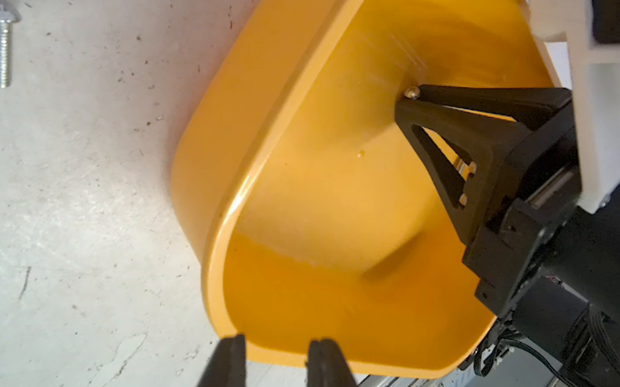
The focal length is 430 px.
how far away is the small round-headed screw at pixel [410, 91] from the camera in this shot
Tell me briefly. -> Roughly 25.2 cm from the viewpoint.
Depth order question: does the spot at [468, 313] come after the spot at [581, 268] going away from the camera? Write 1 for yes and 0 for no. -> 1
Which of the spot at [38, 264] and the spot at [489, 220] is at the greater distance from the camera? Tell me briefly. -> The spot at [489, 220] is the farther one.
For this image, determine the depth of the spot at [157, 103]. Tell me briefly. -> Approximately 16.2 cm.
